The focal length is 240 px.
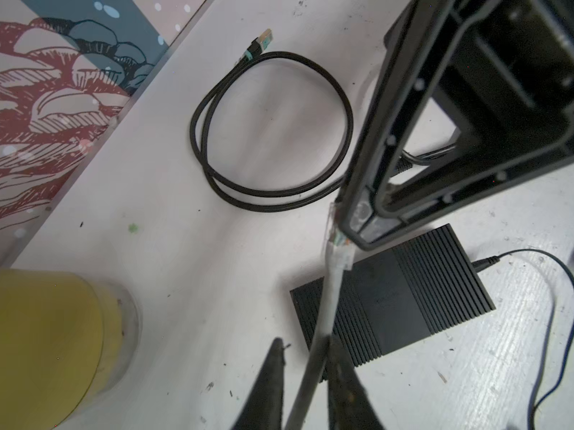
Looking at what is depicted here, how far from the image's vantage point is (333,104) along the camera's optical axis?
26.3cm

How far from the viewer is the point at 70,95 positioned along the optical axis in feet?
0.979

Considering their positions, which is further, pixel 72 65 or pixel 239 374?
pixel 72 65

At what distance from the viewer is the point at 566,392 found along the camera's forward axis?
169mm

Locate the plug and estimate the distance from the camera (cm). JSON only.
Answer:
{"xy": [340, 244], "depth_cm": 8.5}

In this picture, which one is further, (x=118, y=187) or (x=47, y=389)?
(x=118, y=187)

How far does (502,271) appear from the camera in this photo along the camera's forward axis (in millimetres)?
195

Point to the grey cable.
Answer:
(327, 297)

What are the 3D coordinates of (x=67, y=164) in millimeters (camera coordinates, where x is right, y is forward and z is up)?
(-277, 326, 61)

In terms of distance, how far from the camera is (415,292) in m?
0.181

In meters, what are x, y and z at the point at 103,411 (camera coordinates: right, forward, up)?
(-0.163, 0.231, -0.164)

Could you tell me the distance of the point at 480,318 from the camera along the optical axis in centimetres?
19.1

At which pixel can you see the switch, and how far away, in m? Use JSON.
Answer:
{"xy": [400, 297], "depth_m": 0.182}

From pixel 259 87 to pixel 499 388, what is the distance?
1.145 ft

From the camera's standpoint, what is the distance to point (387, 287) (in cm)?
18.5

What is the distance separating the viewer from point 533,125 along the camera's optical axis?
0.065m

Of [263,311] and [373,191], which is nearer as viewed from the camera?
[373,191]

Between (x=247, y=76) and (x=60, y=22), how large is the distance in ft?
0.636

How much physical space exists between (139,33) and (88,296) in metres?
0.307
